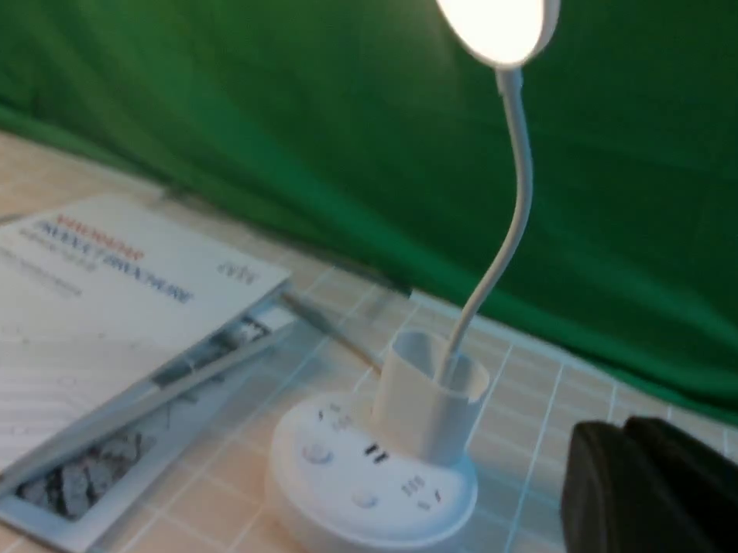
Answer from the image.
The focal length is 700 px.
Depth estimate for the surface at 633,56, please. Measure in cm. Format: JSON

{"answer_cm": 55.8}

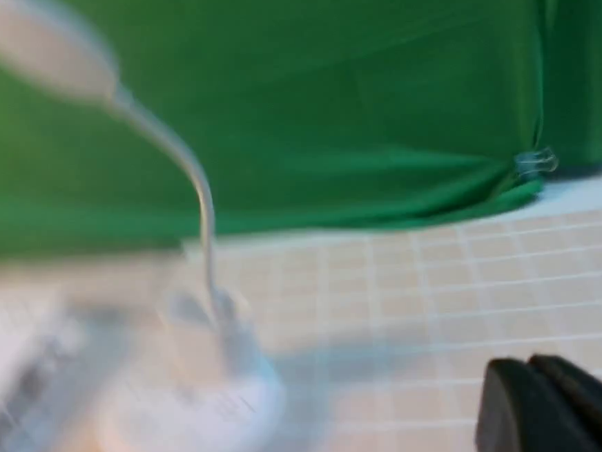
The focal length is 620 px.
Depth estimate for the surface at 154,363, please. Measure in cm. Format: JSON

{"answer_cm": 50.4}

